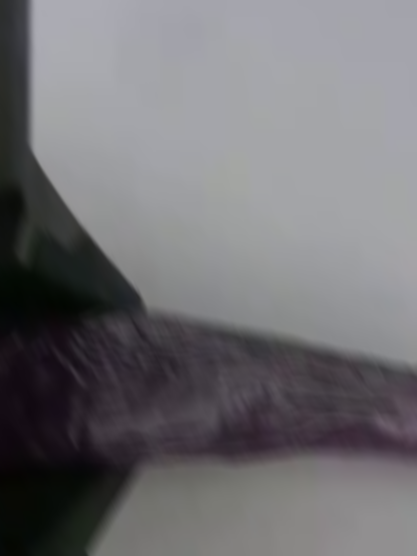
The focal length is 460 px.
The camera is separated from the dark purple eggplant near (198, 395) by 8 centimeters.
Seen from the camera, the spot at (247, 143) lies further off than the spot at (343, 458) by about 2 centimeters.
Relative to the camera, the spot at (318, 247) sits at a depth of 12 centimeters.
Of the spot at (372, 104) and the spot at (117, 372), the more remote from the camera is the spot at (372, 104).
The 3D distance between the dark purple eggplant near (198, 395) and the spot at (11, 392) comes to 3 centimeters.
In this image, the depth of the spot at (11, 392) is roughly 8 centimeters.
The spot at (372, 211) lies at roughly 13 centimeters from the camera.
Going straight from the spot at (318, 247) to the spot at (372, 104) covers 5 centimeters.
